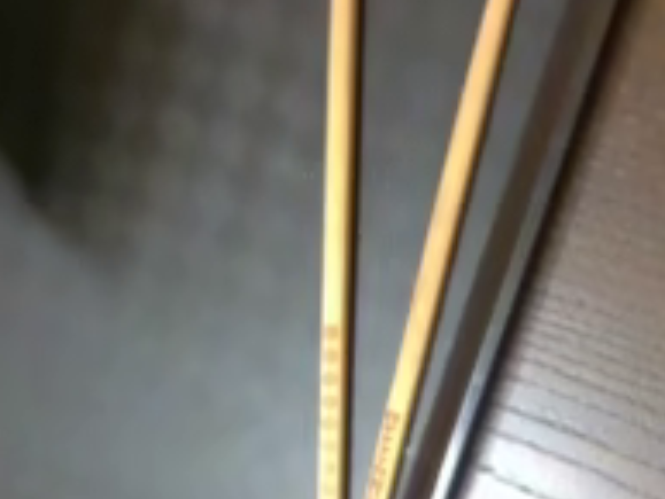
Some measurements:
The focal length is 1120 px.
Prompt: How far does point (373, 335) lie from the point of view of this shot? I need it in millimeters. A rough figure will do. Write numbers in words.
Response: three hundred thirty-five millimetres

Prompt: Tell me the distance from the viewpoint to point (325, 380). I need it in millimeters. A rough figure will do. Write numbers in words.
Response: three hundred forty-two millimetres

Prompt: Camera-to-point (194, 308) range? I need it in millimeters. A rough figure will do. Write numbers in words.
Response: three hundred fifty-eight millimetres

Prompt: Could you tell me how far apart point (373, 335) and point (404, 345) really are? I need it in millimeters. A rough figure will do. Write numbers in words.
Response: ten millimetres

Prompt: If I drew a straight line from point (194, 308) to point (325, 380), how long would it be? I need it in millimeters. A rough figure will do. Write numbers in words.
Response: forty-eight millimetres

Prompt: the depth at point (18, 22)? I need it in millimeters. A rough figure will do. Write numbers in words.
Response: three hundred sixty-five millimetres

Prompt: Point (570, 425): more than 200 millimetres from the lens or not?
Response: yep

